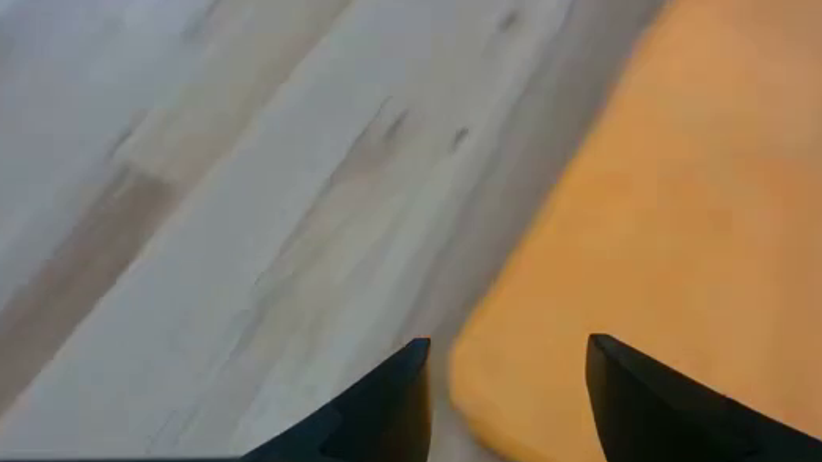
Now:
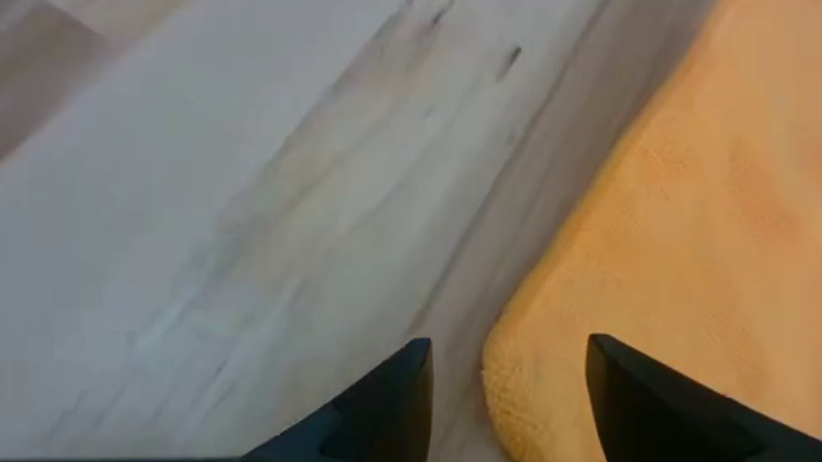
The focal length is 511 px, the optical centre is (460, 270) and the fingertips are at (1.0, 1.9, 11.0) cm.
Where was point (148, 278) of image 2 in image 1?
[204, 341]
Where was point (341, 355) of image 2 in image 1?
[340, 378]
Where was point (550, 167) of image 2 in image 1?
[499, 209]
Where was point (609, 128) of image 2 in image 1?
[549, 170]
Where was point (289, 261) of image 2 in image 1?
[299, 314]
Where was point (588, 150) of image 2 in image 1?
[532, 190]
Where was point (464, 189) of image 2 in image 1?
[429, 239]
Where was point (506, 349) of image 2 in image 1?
[469, 355]
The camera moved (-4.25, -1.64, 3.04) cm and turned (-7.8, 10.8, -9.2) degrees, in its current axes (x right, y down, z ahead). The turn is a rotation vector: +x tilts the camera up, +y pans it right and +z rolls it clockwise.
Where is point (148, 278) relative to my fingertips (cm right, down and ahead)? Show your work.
In image 1: (204, 341)
Lens distortion: small
Without the rotation = (204, 341) rotated by (7.8, -10.8, 9.2) degrees = (67, 220)
Parallax in x = 67 - 148 = -81 px
Pixels from centre = 67 - 460 = -393 px
Depth = (focal length × move right - pixels from centre × move ahead) / parallax = (511 × (-4.25) - (-393) × 3.04) / (-81) = (-2171.75 - (-1194.72)) / (-81) = -977.03 / (-81) = 12.1 cm
Right of the camera = (x - centre x) × depth / focal length = (148 - 460) × 12.1 / 511 = -7.4 cm
Down from the camera = (y - centre y) × depth / focal length = (278 - 270) × 12.1 / 511 = 0.2 cm
From the fingertips = (right, down, depth) - fingertips = (-7.4, 0.2, 12.1) - (1.0, 1.9, 11.0) = (-8.4, -1.7, 1.1) cm
Between the fingers? no
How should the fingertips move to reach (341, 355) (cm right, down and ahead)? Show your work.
In image 1: (340, 378)
Lens distortion: small
Without the rotation = (340, 378) rotated by (7.8, -10.8, 9.2) degrees = (224, 282)
Parallax in x = 224 - 341 = -117 px
Pixels from centre = 224 - 460 = -236 px
Depth = (focal length × move right - pixels from centre × move ahead) / parallax = (511 × (-4.25) - (-236) × 3.04) / (-117) = (-2171.75 - (-717.44)) / (-117) = -1454.31 / (-117) = 12.4 cm
Right of the camera = (x - centre x) × depth / focal length = (341 - 460) × 12.4 / 511 = -2.9 cm
Down from the camera = (y - centre y) × depth / focal length = (355 - 270) × 12.4 / 511 = 2.1 cm
From the fingertips = (right, down, depth) - fingertips = (-2.9, 2.1, 12.4) - (1.0, 1.9, 11.0) = (-3.9, 0.2, 1.4) cm
Between the fingers? maybe
